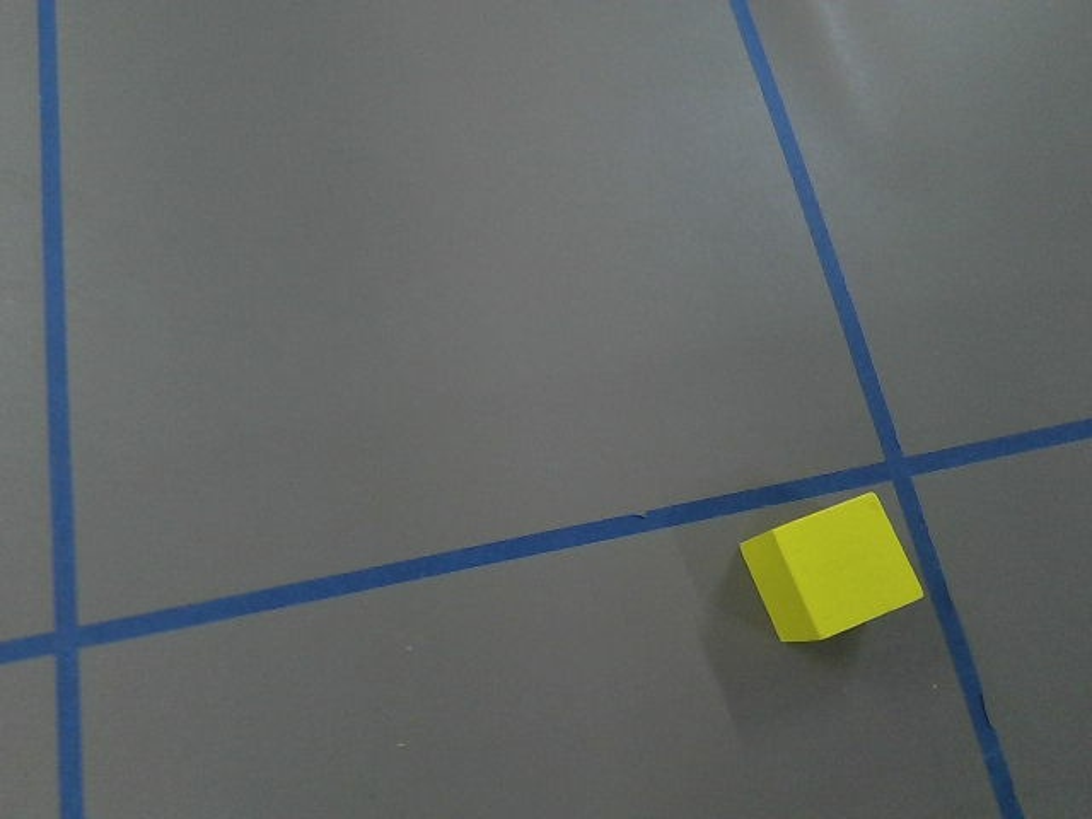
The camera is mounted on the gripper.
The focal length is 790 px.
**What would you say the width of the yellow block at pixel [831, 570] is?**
Around 6.6 centimeters.

